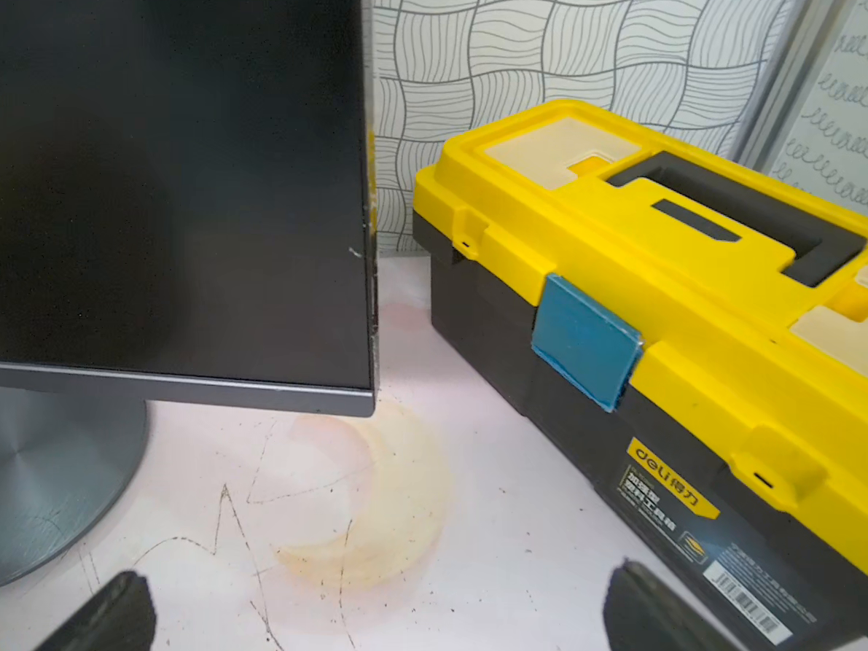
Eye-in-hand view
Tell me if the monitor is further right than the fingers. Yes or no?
no
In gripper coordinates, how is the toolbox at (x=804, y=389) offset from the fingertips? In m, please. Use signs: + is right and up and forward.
0.179, -0.030, 0.108
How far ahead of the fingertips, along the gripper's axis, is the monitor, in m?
0.092
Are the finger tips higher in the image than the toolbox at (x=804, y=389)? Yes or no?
no
